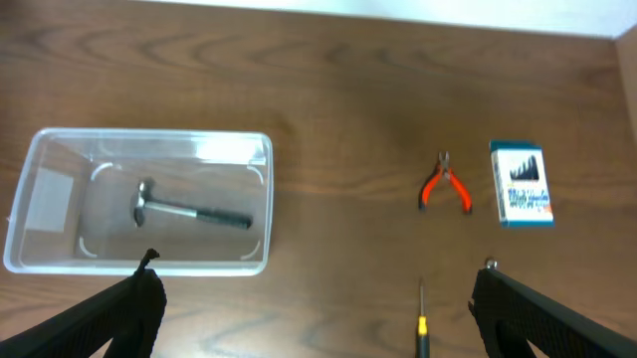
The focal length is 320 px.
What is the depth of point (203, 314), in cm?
46.9
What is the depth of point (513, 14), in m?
0.581
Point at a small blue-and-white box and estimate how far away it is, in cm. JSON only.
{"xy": [522, 185], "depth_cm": 51.7}
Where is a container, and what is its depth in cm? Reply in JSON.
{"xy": [30, 189], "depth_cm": 41.1}
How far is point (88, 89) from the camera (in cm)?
54.7
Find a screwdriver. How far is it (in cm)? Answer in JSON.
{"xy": [422, 322], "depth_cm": 46.8}
